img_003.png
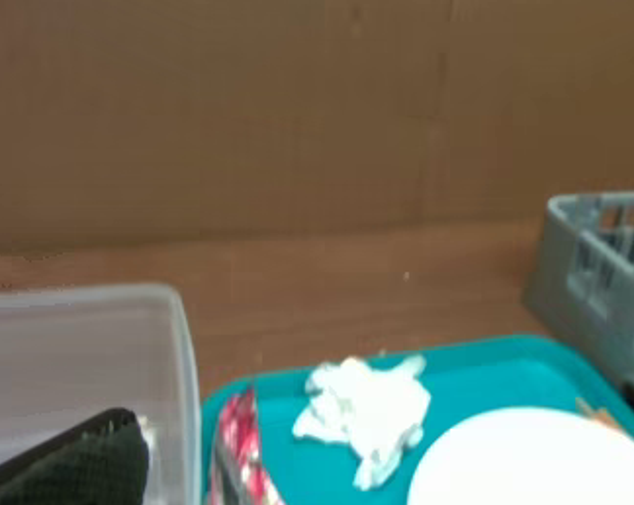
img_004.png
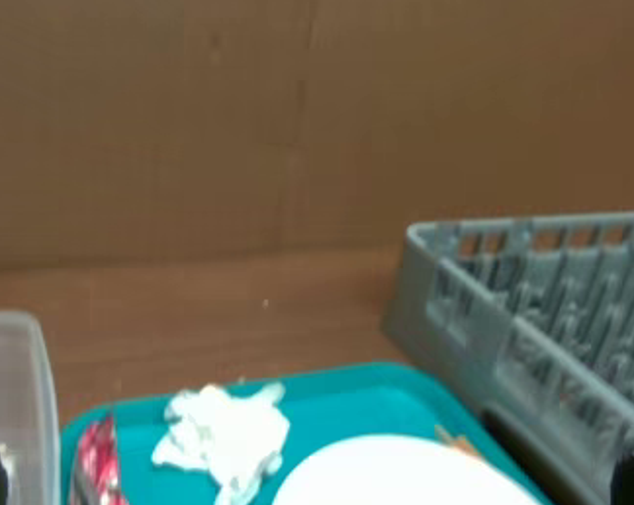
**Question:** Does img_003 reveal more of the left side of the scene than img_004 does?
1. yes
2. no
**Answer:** 1. yes

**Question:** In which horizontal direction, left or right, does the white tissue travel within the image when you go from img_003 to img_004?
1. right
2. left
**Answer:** 2. left

